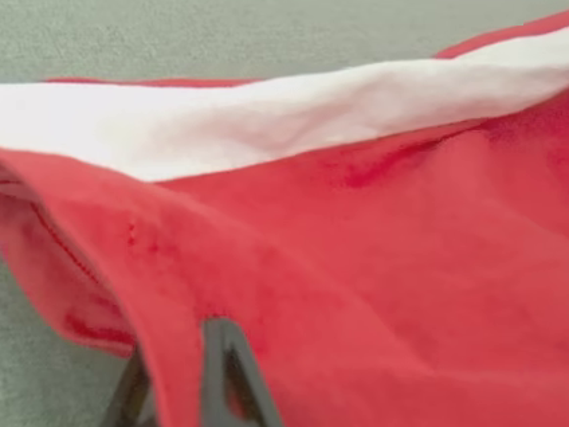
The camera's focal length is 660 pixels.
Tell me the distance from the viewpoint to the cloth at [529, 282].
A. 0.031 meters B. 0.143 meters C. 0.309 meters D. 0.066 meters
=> B
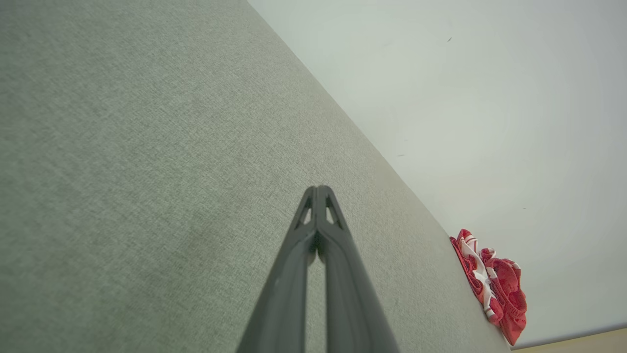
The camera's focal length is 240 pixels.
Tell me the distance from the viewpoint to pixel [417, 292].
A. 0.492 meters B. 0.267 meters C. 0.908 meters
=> B
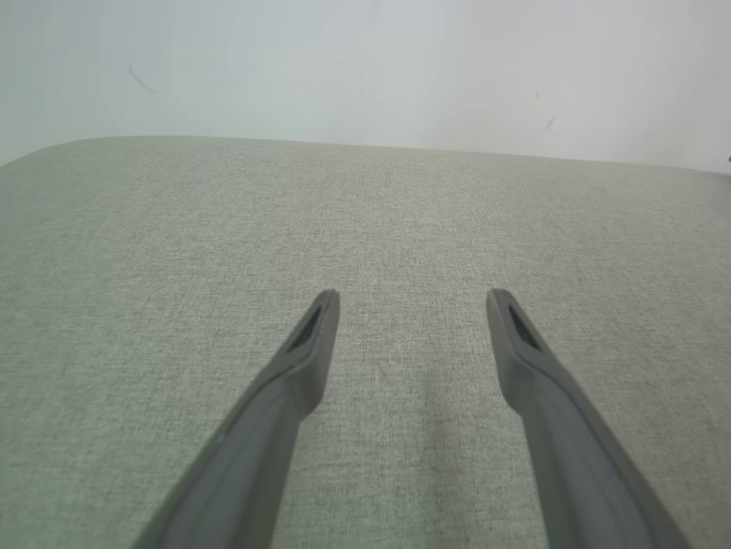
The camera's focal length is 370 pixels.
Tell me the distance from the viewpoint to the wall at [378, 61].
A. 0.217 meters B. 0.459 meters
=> B
